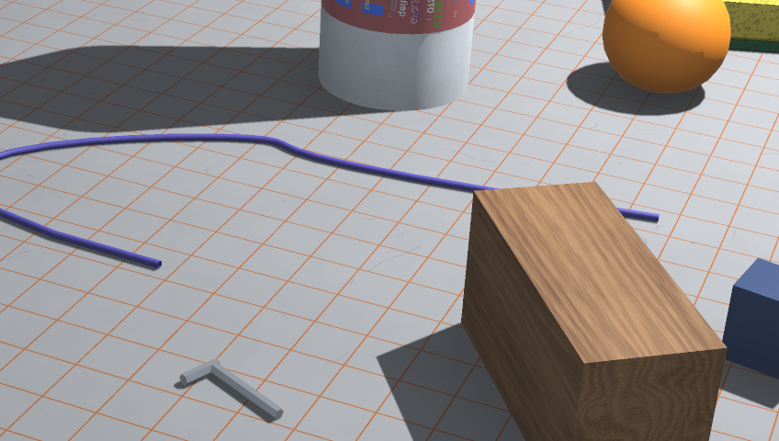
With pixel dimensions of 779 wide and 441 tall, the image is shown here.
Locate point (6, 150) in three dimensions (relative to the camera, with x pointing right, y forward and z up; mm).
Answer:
(-169, 682, 31)

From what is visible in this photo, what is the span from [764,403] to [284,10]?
40.1 centimetres

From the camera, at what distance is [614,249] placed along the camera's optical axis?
0.529m

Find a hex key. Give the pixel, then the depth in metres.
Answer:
[233, 384], 0.539 metres

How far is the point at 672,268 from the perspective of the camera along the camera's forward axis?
0.632 metres

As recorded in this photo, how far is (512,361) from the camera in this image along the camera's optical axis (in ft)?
1.748

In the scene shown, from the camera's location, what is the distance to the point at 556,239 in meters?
0.532

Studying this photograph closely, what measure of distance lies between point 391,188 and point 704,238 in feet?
0.447

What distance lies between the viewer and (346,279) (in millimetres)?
610

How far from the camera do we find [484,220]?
1.805ft

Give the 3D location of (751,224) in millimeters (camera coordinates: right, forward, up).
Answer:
(157, 669, -2)

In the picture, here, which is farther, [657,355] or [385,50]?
[385,50]

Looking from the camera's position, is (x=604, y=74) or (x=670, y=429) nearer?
(x=670, y=429)

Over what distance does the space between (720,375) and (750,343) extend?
3.46 inches

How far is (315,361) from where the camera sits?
559mm

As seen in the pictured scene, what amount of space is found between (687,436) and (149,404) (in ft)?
0.597

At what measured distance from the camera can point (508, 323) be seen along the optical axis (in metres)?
0.533
